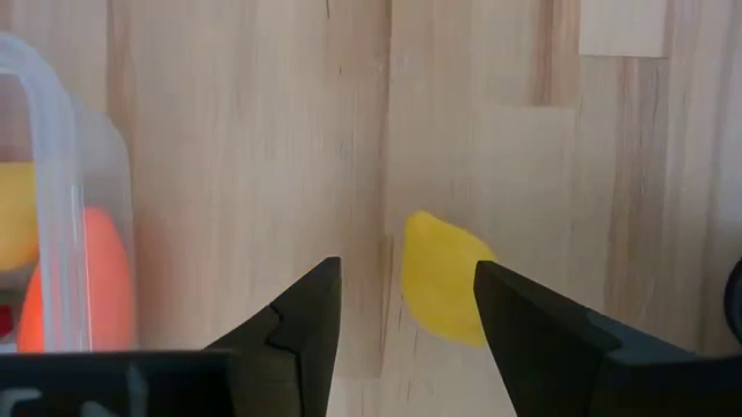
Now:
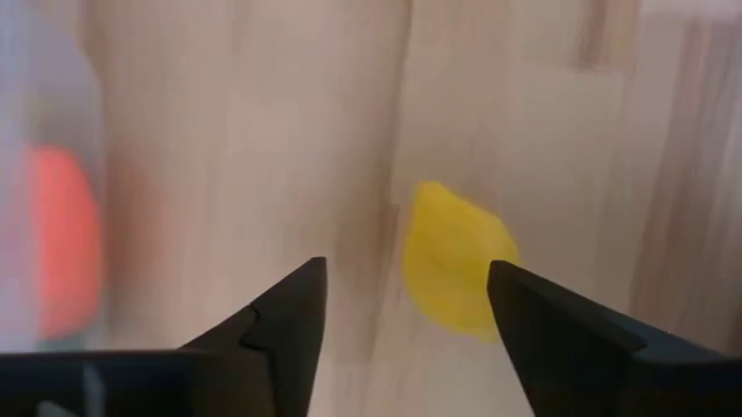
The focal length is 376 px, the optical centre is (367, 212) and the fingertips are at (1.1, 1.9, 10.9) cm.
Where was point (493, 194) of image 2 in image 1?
[472, 218]
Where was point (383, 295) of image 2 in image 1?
[386, 317]
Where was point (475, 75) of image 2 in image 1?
[447, 119]
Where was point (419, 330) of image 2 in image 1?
[421, 345]
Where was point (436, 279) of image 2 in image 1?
[431, 299]
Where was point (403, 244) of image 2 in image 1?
[400, 270]
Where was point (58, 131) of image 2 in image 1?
[95, 192]
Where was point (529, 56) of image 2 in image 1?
[490, 99]
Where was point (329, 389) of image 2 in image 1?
[344, 404]
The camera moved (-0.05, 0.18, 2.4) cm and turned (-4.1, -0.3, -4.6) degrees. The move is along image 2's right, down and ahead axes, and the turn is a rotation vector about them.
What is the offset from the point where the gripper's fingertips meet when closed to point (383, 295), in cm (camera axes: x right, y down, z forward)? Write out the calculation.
In image 1: (386, 317)
Lens distortion: small
Without the rotation = (386, 317) rotated by (4.1, 0.3, 4.6) degrees = (380, 290)
Disparity in y = 290 - 295 = -5 px, too small to triangulate
Estimated depth: about 16.7 cm
Right of the camera = (x - centre x) * depth / focal length = (383 - 367) * 16.7 / 376 = 0.7 cm
Down from the camera = (y - centre y) * depth / focal length = (295 - 212) * 16.7 / 376 = 3.7 cm
From the fingertips = (right, down, depth) - fingertips = (0.7, 3.7, 16.7) - (1.1, 1.9, 10.9) = (-0.4, 1.8, 5.8) cm
Between the fingers? no
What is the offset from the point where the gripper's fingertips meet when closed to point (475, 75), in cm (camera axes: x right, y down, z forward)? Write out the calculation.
In image 1: (447, 119)
Lens distortion: small
Without the rotation = (447, 119) rotated by (4.1, 0.3, 4.6) degrees = (459, 97)
Disparity in y = 97 - 75 = 22 px
Pixels from centre = 97 - 212 = -115 px
Depth = (focal length * move down - pixels from centre * move ahead) / disparity = (376 * 0.18 - (-115) * 2.4) / 22 = (67.68 - (-276)) / 22 = 343.68 / 22 = 15.6 cm
Right of the camera = (x - centre x) * depth / focal length = (475 - 367) * 15.6 / 376 = 4.5 cm
Down from the camera = (y - centre y) * depth / focal length = (75 - 212) * 15.6 / 376 = -5.7 cm
From the fingertips = (right, down, depth) - fingertips = (4.5, -5.7, 15.6) - (1.1, 1.9, 10.9) = (3.4, -7.6, 4.7) cm
Between the fingers? no
